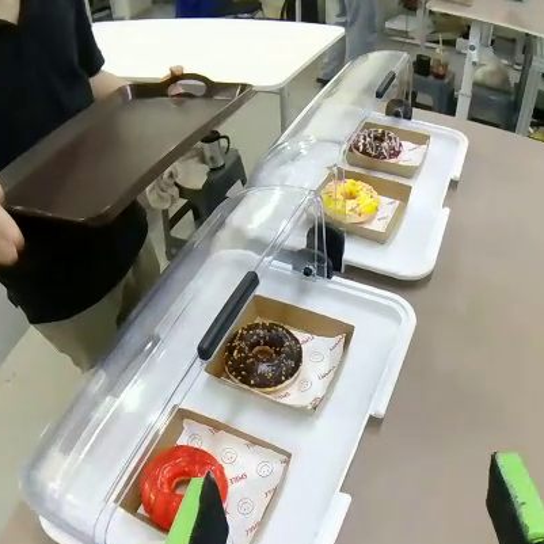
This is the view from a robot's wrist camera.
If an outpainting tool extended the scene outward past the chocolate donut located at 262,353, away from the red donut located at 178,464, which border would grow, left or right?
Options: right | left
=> right
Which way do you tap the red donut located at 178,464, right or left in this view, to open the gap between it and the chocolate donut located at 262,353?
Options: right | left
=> left
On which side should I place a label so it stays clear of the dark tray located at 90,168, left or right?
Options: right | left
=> right
